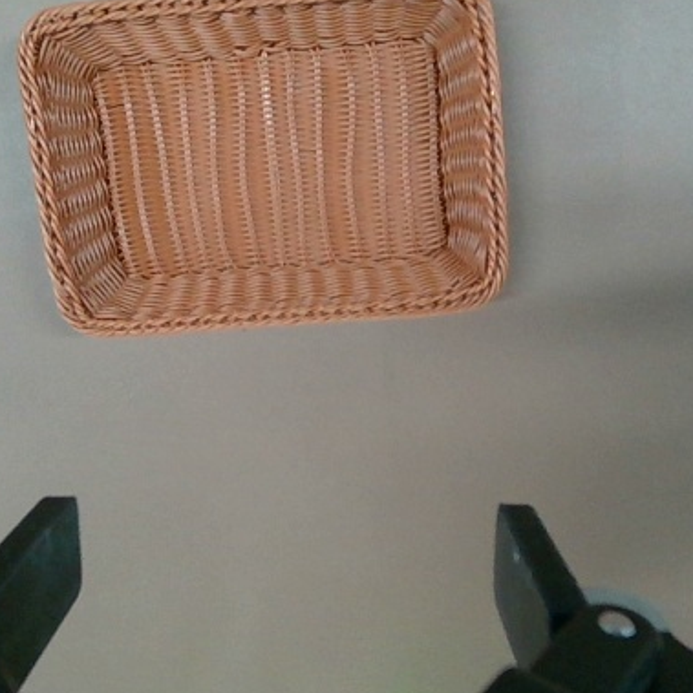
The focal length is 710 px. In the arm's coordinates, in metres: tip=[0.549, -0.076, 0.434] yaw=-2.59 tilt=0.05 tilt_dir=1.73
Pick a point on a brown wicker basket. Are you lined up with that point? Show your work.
Brown wicker basket: at (264, 156)
Spot straight below the gripper: (329, 287)
Error right in the image ≈ -0.052 m
Error up in the image ≈ 0.105 m
Image right, in the arm's axes = (cos(yaw), sin(yaw)) = (cos(-2.59), sin(-2.59)) = (-0.852, -0.524)
Image up, in the arm's axes = (-sin(yaw), cos(yaw)) = (0.524, -0.852)
Move = error right × image right + error up × image up = -0.052 × (-0.852, -0.524) + 0.105 × (0.524, -0.852) = (0.099, -0.062) m
New position = tip + move = (0.549, -0.076) + (0.099, -0.062) = (0.648, -0.138) m
Length of the move = √(0.099² + (-0.062)²) = 0.117 m
Lined up (within 0.02 m)? 0.117 ≥ 0.02, so no
